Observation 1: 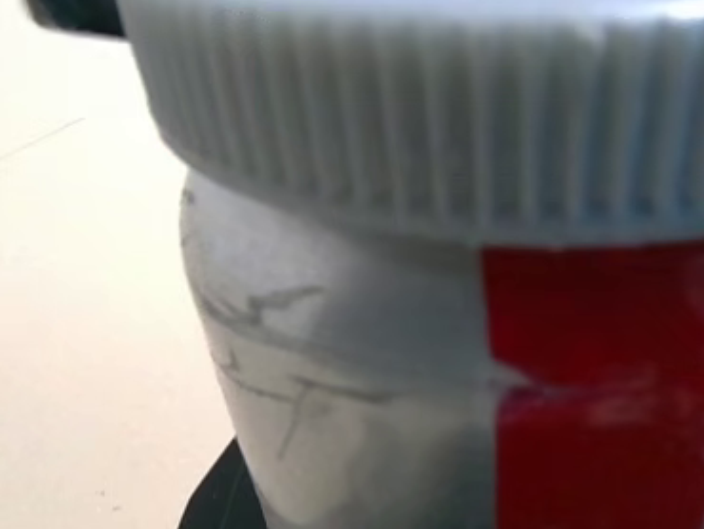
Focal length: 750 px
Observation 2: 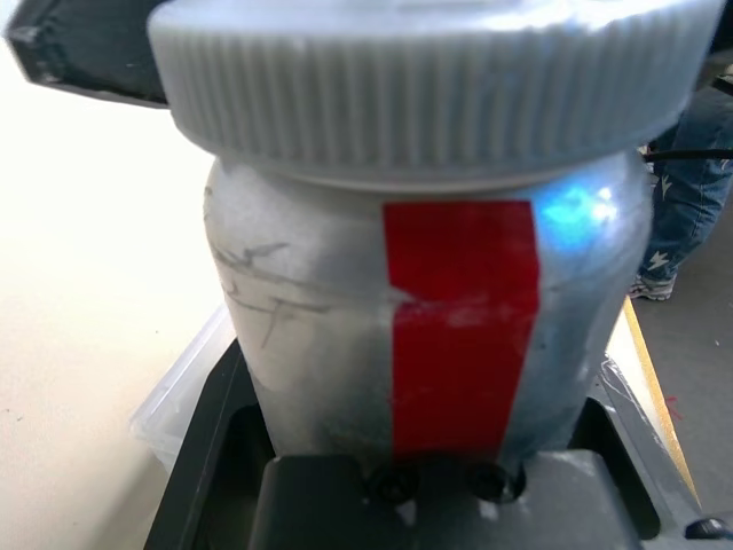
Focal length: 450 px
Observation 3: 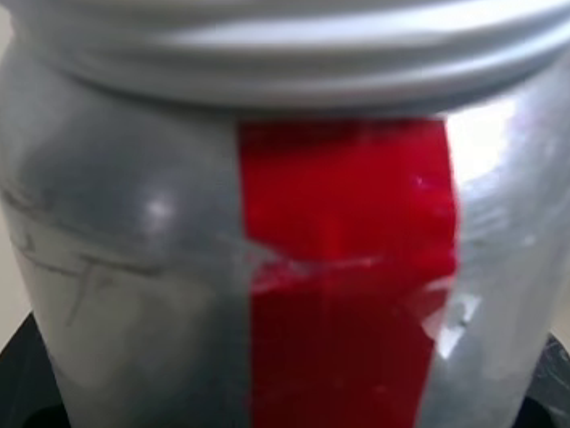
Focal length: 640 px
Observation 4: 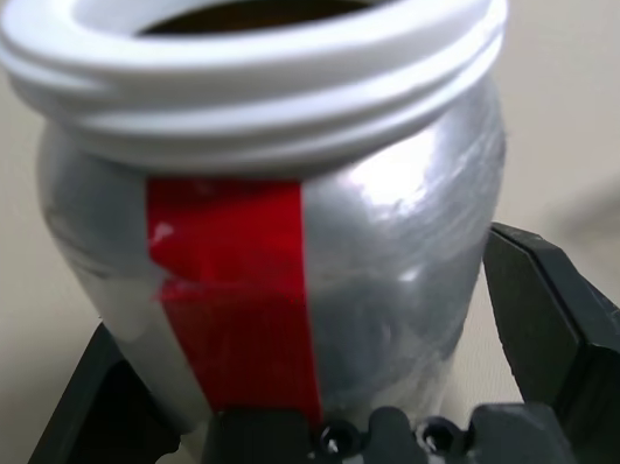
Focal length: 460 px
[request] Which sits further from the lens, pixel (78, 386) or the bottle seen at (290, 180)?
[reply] Pixel (78, 386) is further away.
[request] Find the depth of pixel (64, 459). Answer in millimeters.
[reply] Maybe 66 mm.
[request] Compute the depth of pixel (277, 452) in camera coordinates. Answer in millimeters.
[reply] 61 mm.
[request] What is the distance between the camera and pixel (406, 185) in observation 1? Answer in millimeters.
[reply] Depth: 52 mm.
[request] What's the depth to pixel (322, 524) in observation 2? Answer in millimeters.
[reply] Around 56 mm.
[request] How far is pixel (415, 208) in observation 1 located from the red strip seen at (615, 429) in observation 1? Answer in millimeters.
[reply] Approximately 22 mm.
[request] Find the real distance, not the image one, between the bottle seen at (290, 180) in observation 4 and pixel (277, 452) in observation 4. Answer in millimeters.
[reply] It's about 36 mm.
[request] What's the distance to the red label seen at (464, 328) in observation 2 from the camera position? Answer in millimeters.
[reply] Estimated at 52 mm.
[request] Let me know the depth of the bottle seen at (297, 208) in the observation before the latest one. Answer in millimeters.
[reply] The camera is 56 mm from the bottle seen at (297, 208) in the observation before the latest one.
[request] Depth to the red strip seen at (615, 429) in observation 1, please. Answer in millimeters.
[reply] The camera is 53 mm from the red strip seen at (615, 429) in observation 1.
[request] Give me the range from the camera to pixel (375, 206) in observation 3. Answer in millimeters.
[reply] I'd estimate 56 mm.
